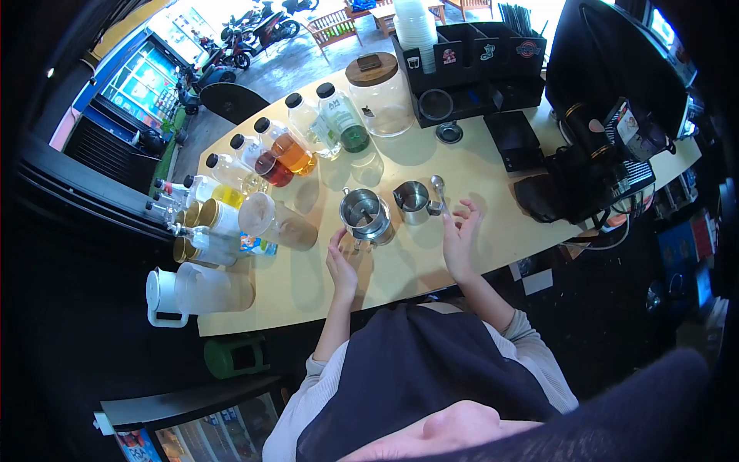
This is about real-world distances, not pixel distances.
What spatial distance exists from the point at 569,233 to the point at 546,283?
0.631 m

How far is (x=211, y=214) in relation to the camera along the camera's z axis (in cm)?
52.6

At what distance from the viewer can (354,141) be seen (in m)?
0.613

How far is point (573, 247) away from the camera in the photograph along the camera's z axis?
3.074 ft

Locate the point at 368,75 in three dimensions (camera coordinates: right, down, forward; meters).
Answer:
(-0.012, -0.359, 0.432)

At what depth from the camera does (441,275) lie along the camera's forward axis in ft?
1.634

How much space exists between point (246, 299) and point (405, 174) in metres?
0.574

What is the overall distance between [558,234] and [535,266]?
2.014 feet

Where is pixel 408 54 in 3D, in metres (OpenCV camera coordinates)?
(0.075, -0.405, 0.399)

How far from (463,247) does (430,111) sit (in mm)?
414

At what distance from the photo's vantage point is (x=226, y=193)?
663 millimetres

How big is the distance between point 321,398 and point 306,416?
31mm

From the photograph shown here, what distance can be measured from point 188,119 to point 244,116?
458.8cm

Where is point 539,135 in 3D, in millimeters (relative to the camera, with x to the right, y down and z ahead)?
(453, -282, 486)

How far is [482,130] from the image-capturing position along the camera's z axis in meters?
0.543

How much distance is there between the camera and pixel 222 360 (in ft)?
3.645

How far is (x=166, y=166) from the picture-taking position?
124.88 inches

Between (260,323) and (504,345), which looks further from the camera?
(260,323)

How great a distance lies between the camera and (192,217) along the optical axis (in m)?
0.560
